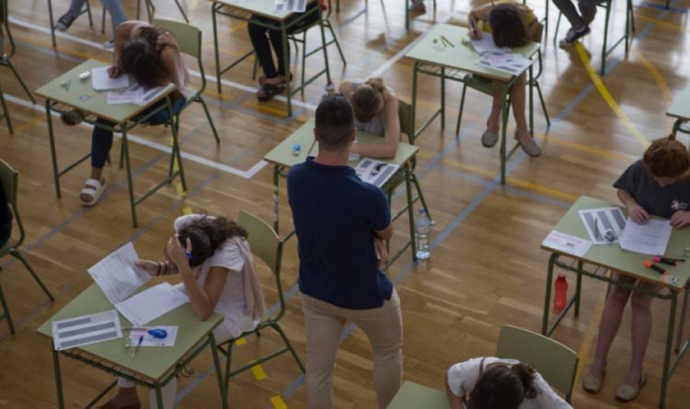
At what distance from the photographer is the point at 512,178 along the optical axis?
6.80m

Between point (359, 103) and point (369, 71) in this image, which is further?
point (369, 71)

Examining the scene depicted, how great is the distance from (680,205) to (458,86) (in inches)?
131

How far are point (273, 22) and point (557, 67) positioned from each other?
98.1 inches

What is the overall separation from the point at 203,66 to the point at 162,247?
102 inches

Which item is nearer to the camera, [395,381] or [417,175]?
[395,381]

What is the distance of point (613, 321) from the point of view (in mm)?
4938

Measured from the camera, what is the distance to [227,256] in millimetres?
4535

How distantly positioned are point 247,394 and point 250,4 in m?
3.46

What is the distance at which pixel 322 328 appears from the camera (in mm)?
4258

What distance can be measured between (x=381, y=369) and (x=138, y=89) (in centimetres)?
291

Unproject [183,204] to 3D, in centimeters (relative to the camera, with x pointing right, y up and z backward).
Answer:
(-113, 0, -666)

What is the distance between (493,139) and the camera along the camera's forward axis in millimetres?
7148

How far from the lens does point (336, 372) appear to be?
5.24 m

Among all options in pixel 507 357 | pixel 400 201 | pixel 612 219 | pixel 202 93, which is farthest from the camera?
pixel 202 93

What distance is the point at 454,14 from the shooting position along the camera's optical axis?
9.09 metres

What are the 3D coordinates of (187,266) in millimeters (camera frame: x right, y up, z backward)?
(-727, -288, -4375)

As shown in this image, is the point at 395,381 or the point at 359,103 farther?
the point at 359,103

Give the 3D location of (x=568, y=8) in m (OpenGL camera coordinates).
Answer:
(1.99, 1.75, -8.45)

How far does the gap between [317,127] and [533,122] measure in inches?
153

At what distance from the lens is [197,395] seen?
5.10 metres

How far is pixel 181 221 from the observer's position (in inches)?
184

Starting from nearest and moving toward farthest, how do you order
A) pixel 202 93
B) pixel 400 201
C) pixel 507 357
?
pixel 507 357
pixel 400 201
pixel 202 93
